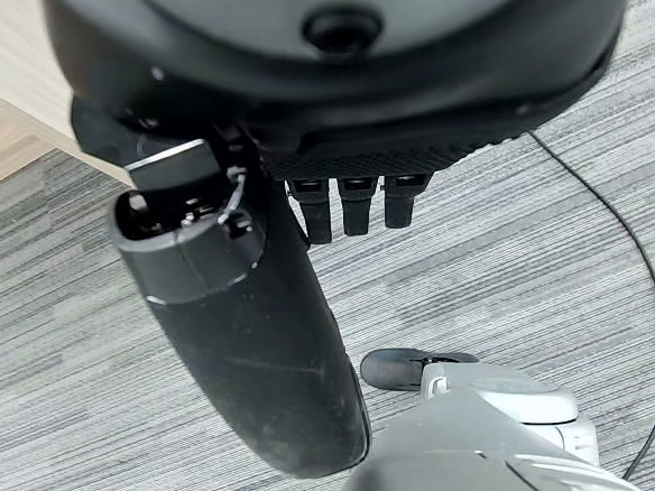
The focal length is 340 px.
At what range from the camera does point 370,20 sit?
43mm

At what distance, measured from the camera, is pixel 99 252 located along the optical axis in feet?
2.438

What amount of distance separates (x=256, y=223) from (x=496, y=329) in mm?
592

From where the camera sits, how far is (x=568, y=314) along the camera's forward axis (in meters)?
0.549

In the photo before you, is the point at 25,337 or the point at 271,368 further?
the point at 25,337

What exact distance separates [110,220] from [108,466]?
0.841m

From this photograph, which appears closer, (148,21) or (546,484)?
(148,21)

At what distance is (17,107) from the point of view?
29.3cm

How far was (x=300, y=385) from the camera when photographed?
0.288 ft

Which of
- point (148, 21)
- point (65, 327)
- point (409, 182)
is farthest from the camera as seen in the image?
point (65, 327)

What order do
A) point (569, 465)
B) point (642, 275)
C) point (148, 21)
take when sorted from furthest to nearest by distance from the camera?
1. point (642, 275)
2. point (569, 465)
3. point (148, 21)

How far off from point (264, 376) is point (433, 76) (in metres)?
0.071

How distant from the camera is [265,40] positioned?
4.3 cm

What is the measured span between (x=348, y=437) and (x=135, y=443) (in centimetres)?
74.1

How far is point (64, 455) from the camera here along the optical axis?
671mm

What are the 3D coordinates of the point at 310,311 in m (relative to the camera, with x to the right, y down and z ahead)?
(-0.005, 0.017, 0.085)

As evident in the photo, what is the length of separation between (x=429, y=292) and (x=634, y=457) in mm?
375

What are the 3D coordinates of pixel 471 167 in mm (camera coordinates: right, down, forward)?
(254, -138, 621)

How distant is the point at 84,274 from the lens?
2.429ft

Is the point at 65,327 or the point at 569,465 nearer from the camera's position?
the point at 569,465

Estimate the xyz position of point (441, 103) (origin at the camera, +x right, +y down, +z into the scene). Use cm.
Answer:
(1.7, -2.1, 5.2)

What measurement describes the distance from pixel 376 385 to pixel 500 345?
0.694ft

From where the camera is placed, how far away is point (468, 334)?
1.864ft
